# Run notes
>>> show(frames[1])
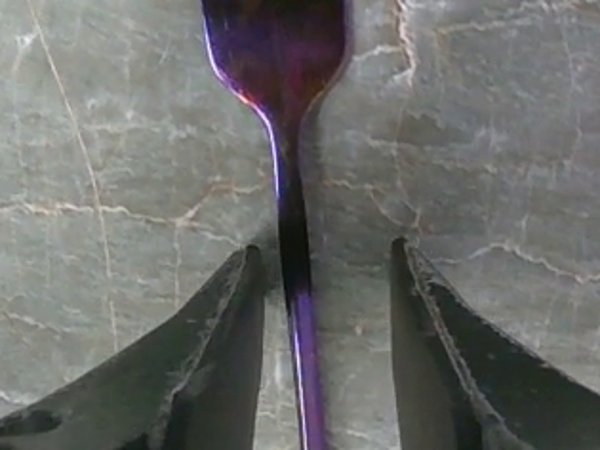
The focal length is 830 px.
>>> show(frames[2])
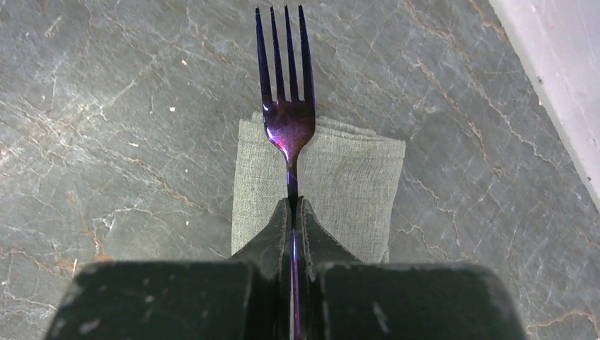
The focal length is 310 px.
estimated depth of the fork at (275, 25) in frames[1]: 134 millimeters
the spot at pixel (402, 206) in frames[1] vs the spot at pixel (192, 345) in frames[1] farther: the spot at pixel (402, 206) in frames[1]
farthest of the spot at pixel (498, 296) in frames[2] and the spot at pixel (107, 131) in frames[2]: the spot at pixel (107, 131) in frames[2]
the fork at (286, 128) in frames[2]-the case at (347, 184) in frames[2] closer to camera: the fork
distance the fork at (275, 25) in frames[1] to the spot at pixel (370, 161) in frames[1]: 29 millimeters
